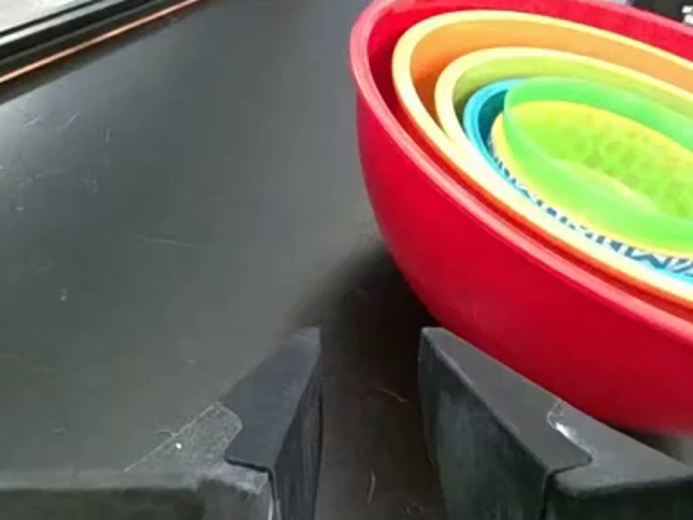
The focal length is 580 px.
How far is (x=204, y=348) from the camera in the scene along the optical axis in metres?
0.233

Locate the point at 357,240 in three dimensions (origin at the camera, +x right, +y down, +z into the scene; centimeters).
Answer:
(0.5, -1.0, 30.3)

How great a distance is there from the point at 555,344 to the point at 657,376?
0.086ft

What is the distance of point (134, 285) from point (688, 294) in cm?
20.5

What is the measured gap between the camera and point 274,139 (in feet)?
1.156

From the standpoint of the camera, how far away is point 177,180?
30.4 cm

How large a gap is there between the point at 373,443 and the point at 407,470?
0.016m

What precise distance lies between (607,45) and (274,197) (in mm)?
193

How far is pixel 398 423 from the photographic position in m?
0.229

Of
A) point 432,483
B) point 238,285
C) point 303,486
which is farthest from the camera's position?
point 238,285

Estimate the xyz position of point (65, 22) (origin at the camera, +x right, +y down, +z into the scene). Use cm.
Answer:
(-18.4, -15.5, 36.8)

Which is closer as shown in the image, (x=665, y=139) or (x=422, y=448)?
(x=422, y=448)

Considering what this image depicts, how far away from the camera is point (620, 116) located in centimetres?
29.8

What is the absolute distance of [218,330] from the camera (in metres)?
0.241

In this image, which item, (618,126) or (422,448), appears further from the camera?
(618,126)

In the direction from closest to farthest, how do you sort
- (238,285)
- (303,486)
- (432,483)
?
1. (303,486)
2. (432,483)
3. (238,285)

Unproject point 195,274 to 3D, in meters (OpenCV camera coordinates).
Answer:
(-0.069, 0.007, 0.261)

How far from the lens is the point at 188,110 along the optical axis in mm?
354

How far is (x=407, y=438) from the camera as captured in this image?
225 millimetres

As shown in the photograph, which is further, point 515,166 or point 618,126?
point 618,126

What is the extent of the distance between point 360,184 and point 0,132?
0.198m

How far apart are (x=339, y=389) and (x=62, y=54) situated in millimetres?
290

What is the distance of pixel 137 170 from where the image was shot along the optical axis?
0.304m
